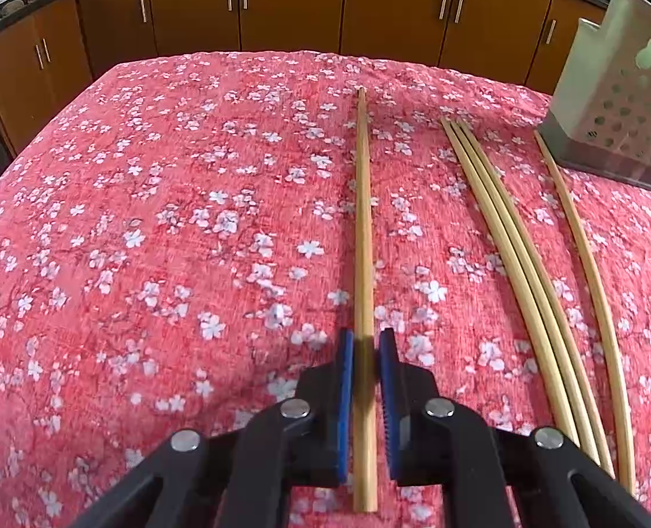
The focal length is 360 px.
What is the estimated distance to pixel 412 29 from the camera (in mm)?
1064

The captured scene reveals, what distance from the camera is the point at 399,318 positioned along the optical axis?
0.462 ft

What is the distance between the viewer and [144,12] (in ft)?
3.35

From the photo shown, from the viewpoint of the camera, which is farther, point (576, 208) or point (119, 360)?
point (576, 208)

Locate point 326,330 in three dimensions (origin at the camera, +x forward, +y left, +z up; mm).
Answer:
(137, 0, -26)

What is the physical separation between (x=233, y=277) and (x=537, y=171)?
8.13 inches

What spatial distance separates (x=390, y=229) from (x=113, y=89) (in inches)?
12.32

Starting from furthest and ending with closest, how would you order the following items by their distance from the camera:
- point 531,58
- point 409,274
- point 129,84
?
point 531,58 → point 129,84 → point 409,274

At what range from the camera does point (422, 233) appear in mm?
169

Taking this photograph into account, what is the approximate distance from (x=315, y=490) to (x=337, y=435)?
0.05 meters

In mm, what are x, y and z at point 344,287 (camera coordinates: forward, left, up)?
(149, -8, -10)

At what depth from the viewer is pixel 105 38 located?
3.593 ft

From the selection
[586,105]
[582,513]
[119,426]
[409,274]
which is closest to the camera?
[582,513]

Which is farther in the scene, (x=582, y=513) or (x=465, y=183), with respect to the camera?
(x=465, y=183)

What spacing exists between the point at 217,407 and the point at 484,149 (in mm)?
222

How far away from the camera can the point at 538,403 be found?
0.12 meters

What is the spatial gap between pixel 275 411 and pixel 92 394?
93 mm

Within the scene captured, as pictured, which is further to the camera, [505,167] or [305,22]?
[305,22]

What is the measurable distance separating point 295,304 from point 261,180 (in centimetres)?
8.1

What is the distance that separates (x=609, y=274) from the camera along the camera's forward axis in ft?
0.51

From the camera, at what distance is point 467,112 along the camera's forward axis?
0.821ft

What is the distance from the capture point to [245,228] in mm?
168

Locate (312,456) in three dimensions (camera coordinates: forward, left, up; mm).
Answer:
(70, 4, -42)
